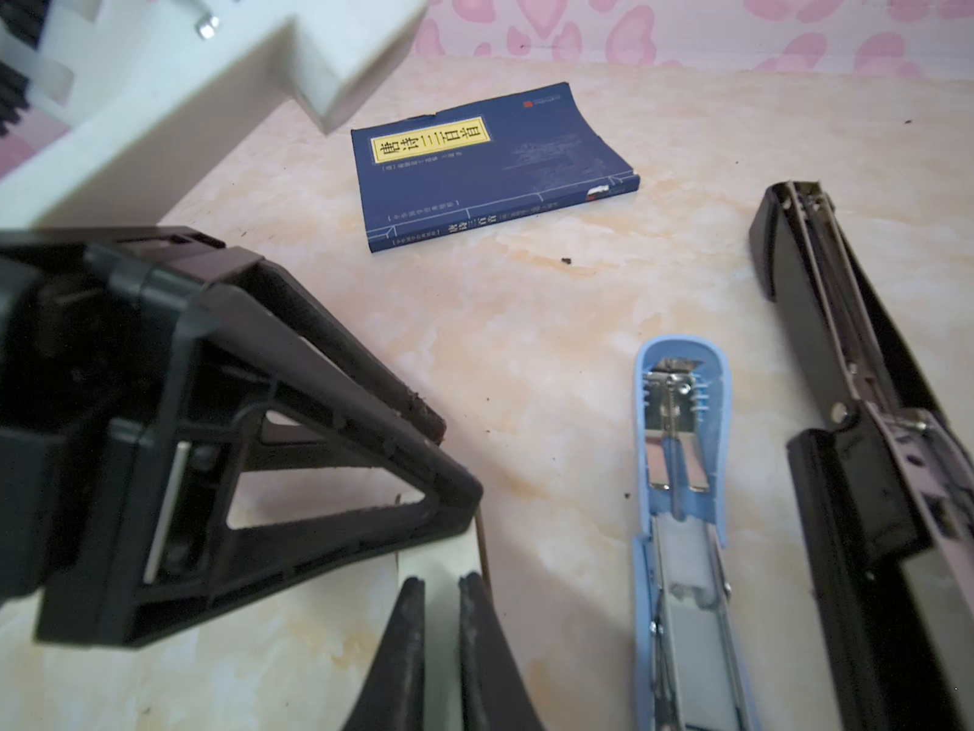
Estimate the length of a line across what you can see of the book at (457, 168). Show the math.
True size: about 18.3 cm
Edges: (360, 192), (597, 136)
Size in pixels = sqrt((597 - 360)^2 + (192 - 136)^2) = 244 px
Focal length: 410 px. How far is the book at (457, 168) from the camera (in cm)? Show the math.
Distance from the camera = focal length * true size / size in pixels = 410 * 18.3 / 244 = 30.8 cm
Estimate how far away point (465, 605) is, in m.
0.082
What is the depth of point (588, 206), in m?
0.273
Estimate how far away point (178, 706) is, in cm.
12.3
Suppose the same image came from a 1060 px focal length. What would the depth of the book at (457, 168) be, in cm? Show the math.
Distance from the camera = focal length * true size / size in pixels = 1060 * 18.3 / 244 = 79.5 cm
